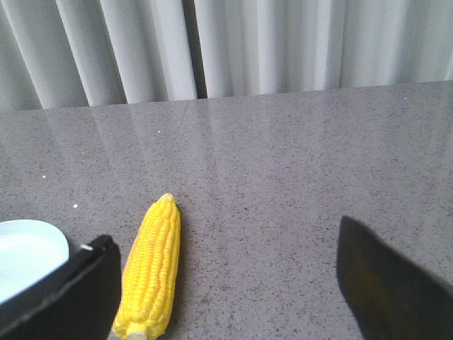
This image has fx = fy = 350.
Q1. Sliding the corn @ (142, 318) straight sideways out of the frame, which way is the longer trip, left or right?
a) left
b) right
A1. b

Q2. Which side edge, left or right, could the corn @ (142, 318) reach only after the longer sideways trip?
a) right
b) left
A2. a

